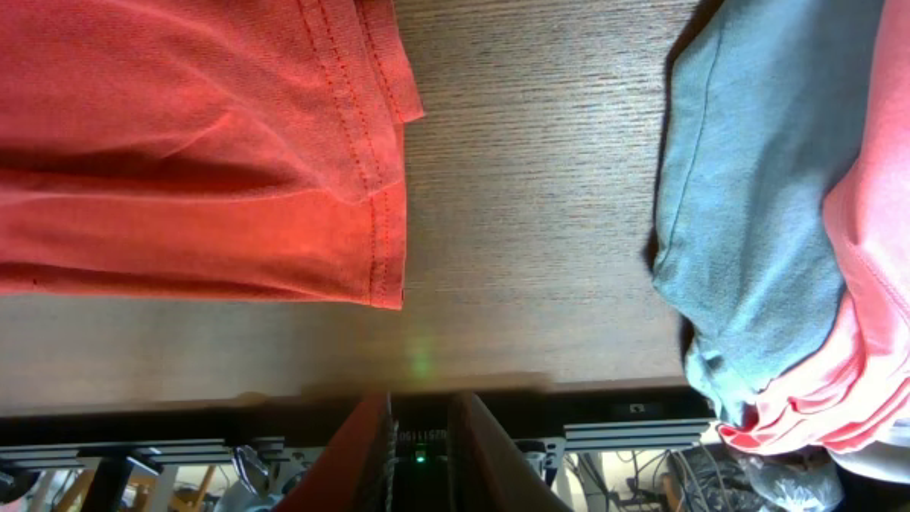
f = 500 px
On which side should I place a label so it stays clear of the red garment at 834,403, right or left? Left
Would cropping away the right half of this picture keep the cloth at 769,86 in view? No
